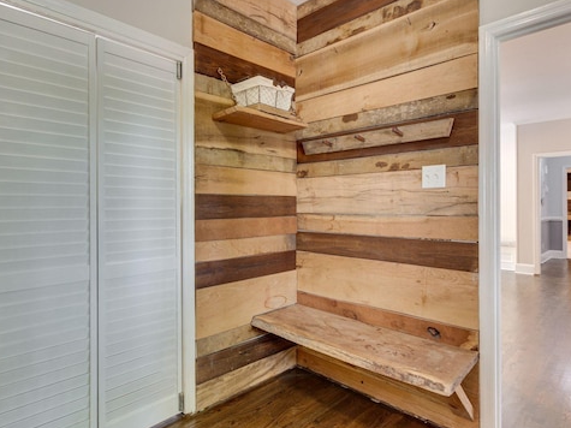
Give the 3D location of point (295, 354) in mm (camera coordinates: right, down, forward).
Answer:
(67, 1002, 2591)

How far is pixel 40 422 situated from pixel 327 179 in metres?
1.91

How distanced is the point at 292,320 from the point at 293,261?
456 mm

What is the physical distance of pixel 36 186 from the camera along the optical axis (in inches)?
55.7

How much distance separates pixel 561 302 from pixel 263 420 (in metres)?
4.09

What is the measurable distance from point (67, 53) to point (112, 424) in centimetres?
169

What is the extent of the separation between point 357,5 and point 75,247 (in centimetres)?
207

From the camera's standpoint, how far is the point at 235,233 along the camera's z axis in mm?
2140

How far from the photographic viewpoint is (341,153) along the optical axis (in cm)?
229

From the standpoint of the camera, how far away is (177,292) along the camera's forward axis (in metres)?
1.90

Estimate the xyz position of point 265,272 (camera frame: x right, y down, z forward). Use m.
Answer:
(-0.13, 0.38, 2.33)

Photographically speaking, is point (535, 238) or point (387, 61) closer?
point (387, 61)

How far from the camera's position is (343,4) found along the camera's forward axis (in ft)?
7.42

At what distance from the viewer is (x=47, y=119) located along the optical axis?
56.8 inches

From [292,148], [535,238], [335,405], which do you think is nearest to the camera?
[335,405]

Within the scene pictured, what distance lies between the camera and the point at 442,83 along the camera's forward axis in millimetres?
1854

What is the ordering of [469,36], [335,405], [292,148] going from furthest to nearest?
[292,148] > [335,405] > [469,36]

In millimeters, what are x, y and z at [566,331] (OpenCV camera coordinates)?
(2562, 1066, 3356)

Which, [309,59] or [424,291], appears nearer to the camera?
[424,291]

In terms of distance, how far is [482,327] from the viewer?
1.73 m

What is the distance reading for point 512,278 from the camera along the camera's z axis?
566 centimetres

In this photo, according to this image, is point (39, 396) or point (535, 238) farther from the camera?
point (535, 238)

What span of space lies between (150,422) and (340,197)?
5.34ft
